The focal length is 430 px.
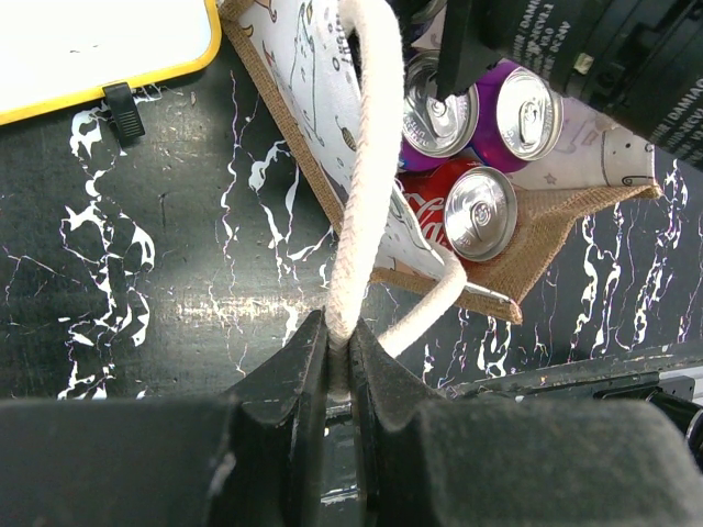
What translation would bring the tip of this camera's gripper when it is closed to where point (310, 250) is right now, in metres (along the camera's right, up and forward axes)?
(-0.023, 0.031, 0.175)

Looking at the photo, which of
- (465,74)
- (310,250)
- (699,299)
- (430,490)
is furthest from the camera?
(699,299)

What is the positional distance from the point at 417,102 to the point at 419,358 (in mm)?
237

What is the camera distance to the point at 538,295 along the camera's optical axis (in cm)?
43.8

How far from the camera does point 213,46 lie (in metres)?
0.249

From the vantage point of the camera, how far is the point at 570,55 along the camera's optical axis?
143 mm

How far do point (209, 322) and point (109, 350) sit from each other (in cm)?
6.4

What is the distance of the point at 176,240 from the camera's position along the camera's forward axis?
28.3 centimetres

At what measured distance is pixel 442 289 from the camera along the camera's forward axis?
0.580 ft

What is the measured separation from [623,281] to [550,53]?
43.9cm

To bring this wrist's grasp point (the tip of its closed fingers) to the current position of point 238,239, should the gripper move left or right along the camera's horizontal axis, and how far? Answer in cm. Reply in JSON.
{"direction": "left", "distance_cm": 7.1}

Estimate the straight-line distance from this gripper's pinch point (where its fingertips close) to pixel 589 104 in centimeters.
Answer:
12.0

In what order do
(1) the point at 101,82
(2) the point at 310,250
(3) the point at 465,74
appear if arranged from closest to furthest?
(3) the point at 465,74, (1) the point at 101,82, (2) the point at 310,250

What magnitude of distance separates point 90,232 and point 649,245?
1.886 feet

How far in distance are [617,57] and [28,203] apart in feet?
0.961

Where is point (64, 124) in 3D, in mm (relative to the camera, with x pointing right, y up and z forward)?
(-163, 83, 248)

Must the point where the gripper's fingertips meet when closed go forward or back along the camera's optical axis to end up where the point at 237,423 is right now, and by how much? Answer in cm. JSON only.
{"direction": "back", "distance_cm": 11.6}

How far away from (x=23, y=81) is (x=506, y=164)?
10.24 inches

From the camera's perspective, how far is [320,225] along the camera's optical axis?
32.4 centimetres

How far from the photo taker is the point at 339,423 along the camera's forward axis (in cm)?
35.8

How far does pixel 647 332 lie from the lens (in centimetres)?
53.1

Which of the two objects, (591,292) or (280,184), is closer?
(280,184)

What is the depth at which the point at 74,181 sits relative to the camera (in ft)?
0.833

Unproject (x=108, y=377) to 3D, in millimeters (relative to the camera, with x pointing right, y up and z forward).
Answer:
(-153, -72, 277)

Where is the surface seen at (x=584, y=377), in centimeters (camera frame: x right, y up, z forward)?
(27.7, -12.7, 49.0)

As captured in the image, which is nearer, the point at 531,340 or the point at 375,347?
the point at 375,347

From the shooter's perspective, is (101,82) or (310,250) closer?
(101,82)
